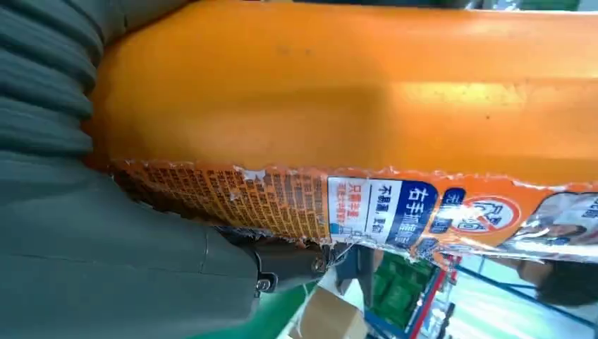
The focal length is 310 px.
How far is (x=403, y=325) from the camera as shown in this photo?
2.62 m

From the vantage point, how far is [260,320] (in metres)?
0.64

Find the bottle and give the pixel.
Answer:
[338,91]
